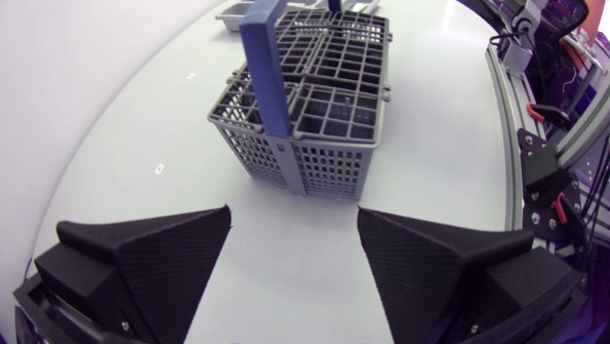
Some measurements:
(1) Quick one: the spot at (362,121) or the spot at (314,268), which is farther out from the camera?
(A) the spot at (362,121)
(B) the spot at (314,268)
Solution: (B) the spot at (314,268)
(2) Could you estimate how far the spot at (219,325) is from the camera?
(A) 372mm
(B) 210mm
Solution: (B) 210mm
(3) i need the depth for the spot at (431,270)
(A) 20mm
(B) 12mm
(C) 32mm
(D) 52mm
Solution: (D) 52mm
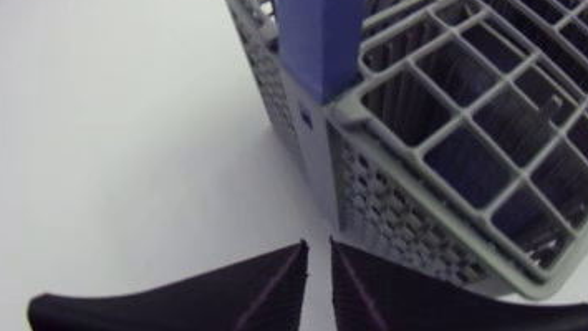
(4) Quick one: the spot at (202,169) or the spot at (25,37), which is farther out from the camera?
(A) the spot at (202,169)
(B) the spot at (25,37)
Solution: (B) the spot at (25,37)
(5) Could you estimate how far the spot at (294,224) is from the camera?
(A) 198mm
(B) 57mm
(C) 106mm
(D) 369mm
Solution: (A) 198mm
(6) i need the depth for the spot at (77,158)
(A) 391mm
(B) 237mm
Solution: (B) 237mm
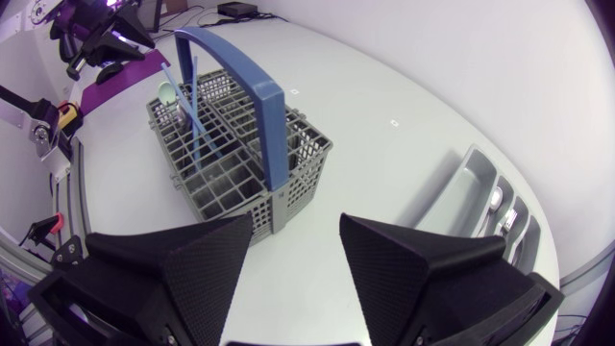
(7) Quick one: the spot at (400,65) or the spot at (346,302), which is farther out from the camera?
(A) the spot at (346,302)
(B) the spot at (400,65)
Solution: (B) the spot at (400,65)
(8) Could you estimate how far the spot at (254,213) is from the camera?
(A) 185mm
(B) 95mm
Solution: (A) 185mm
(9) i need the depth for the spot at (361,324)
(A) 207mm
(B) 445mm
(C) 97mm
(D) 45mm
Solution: (A) 207mm
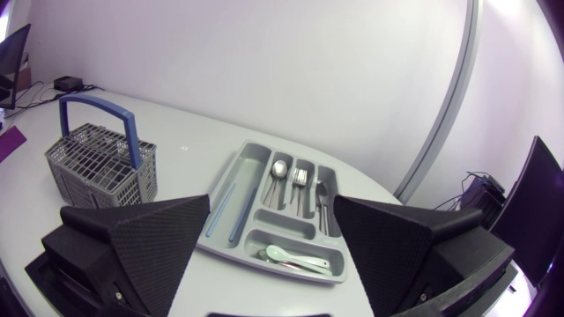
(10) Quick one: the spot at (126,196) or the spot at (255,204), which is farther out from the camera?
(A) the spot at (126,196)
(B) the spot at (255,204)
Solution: (B) the spot at (255,204)
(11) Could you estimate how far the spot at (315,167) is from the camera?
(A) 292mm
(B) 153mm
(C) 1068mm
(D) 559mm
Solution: (D) 559mm
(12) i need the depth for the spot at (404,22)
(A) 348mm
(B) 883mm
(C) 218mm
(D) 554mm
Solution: (D) 554mm
